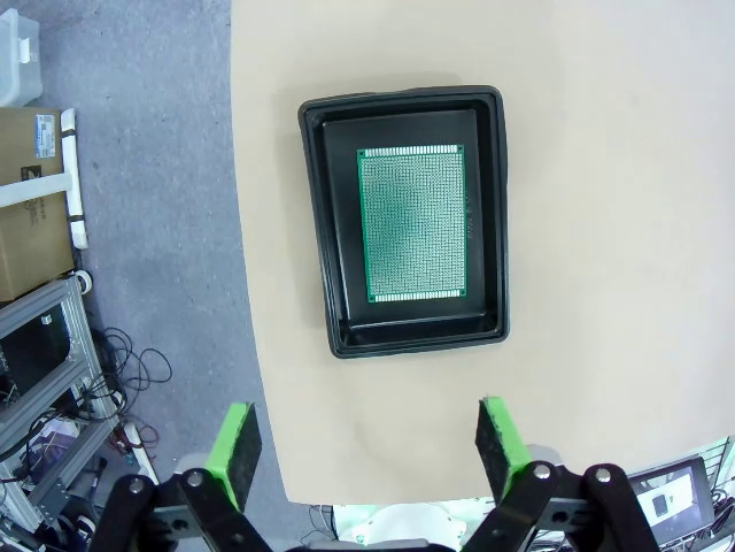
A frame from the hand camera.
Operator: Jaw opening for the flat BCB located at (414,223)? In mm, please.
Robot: 80 millimeters.
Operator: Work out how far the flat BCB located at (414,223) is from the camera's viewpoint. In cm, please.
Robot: 31 centimeters.
